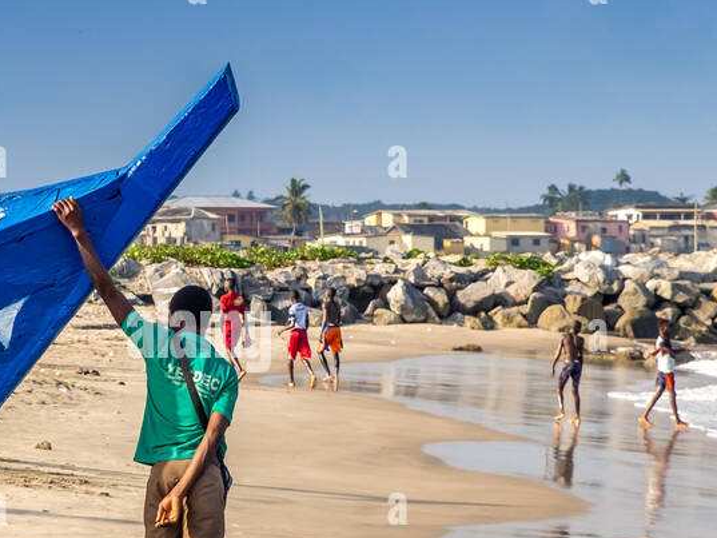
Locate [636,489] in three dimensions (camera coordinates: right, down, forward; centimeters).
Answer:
(294, 236, 1528)

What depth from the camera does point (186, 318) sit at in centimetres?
611

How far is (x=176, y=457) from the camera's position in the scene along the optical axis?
597 cm

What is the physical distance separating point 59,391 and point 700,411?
1062 cm

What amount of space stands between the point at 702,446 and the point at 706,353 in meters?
21.5

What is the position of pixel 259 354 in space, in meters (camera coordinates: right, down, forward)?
(-2.35, 2.03, 33.47)

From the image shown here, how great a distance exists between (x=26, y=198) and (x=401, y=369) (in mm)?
23470

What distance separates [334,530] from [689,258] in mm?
55237

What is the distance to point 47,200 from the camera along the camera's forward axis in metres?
7.51

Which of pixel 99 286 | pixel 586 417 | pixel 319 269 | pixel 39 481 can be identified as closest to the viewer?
pixel 99 286

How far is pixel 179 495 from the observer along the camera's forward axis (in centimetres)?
583

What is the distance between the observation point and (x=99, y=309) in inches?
1658

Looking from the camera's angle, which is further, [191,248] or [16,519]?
[191,248]

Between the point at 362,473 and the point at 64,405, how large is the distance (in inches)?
224

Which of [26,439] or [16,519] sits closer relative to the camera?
[16,519]

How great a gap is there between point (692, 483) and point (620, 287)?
30110 millimetres

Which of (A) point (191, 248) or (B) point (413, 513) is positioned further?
(A) point (191, 248)

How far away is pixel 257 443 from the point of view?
17236 millimetres

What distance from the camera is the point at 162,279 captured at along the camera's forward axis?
132 feet

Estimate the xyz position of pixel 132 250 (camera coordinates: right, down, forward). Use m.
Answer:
(-9.73, -0.84, 60.53)

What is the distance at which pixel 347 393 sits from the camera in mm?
24698

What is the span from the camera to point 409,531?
12.0 meters

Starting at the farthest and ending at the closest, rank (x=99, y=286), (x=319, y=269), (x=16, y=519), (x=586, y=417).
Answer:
(x=319, y=269)
(x=586, y=417)
(x=16, y=519)
(x=99, y=286)
